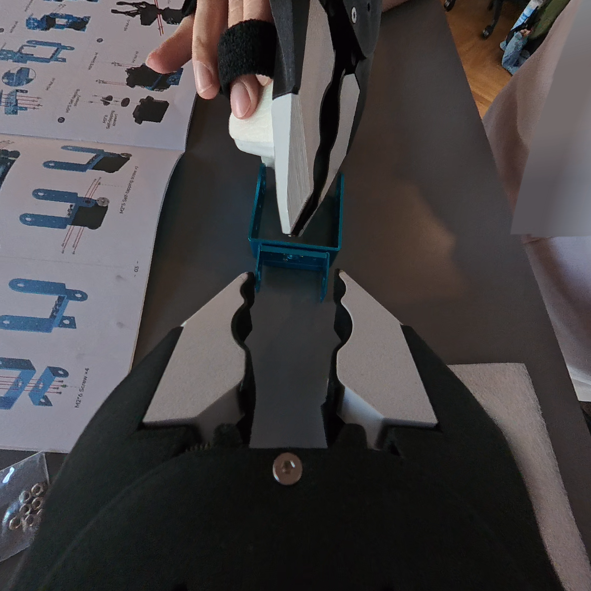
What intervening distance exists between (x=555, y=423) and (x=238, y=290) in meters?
0.203

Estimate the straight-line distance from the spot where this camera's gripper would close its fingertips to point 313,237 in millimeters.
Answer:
40

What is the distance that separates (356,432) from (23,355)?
0.193 m

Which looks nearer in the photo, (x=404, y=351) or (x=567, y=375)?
(x=404, y=351)

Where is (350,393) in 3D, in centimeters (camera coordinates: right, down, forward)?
(1.5, 2.7, 6.8)

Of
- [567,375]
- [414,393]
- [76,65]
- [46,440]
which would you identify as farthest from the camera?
[76,65]

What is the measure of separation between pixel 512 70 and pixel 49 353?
2.920m

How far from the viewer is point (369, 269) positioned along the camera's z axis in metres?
0.173

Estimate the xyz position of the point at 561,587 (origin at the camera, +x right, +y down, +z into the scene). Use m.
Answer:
(0.043, 0.047, 0.040)

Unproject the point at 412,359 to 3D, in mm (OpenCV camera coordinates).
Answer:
(37, 20, 78)

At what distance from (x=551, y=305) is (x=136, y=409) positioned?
0.920 ft

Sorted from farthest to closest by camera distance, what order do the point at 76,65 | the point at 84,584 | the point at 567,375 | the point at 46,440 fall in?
1. the point at 76,65
2. the point at 567,375
3. the point at 46,440
4. the point at 84,584

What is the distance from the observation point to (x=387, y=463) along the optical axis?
0.166 feet

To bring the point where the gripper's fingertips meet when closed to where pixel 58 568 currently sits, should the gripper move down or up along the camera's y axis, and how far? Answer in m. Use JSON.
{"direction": "down", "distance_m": 0.057}

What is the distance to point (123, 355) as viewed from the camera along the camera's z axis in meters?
0.148

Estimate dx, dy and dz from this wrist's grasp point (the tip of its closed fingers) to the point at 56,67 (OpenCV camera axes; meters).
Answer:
(-0.198, -0.176, 0.054)

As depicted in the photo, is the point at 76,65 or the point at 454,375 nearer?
the point at 454,375

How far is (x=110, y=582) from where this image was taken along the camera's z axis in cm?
3.8

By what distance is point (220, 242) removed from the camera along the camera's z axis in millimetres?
172

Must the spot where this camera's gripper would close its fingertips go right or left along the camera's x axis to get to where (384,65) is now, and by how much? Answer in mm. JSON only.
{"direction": "right", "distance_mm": 82}

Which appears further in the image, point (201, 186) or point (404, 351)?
point (201, 186)

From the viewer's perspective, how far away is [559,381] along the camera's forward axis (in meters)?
0.157

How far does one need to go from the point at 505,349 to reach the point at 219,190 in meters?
0.225

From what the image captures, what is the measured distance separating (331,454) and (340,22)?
185 mm

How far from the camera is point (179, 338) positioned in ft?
0.287

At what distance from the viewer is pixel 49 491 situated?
5.02 inches

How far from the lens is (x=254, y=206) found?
0.158 m
